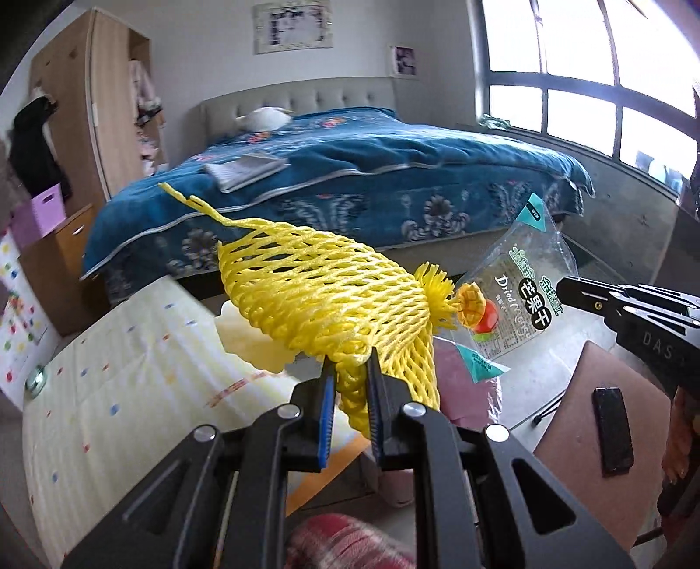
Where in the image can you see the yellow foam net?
(333, 302)

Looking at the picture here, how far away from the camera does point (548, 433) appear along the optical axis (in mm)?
294

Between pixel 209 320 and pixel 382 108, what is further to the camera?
pixel 382 108

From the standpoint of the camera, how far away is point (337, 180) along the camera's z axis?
540mm

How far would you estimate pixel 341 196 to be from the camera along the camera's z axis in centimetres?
56.3

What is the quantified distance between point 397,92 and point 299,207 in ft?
7.815

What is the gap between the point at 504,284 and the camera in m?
0.178

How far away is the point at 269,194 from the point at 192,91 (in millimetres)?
2293

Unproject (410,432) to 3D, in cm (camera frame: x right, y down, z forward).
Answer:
(1.8, 3.9, 6.9)

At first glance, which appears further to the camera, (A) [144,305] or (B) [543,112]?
(B) [543,112]

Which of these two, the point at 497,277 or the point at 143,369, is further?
the point at 143,369

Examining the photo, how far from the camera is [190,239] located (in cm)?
51.0

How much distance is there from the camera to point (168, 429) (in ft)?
0.654

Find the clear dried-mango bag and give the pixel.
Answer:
[516,307]

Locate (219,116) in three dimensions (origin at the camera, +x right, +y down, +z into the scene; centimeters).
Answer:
(-109.0, -150.6, 170.9)

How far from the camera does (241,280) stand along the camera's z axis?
111mm

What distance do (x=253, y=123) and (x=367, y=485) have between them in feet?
7.017

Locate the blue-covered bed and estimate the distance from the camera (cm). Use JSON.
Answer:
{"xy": [372, 175], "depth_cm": 55.3}

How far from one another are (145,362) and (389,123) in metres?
2.106

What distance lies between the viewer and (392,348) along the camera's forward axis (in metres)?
0.125
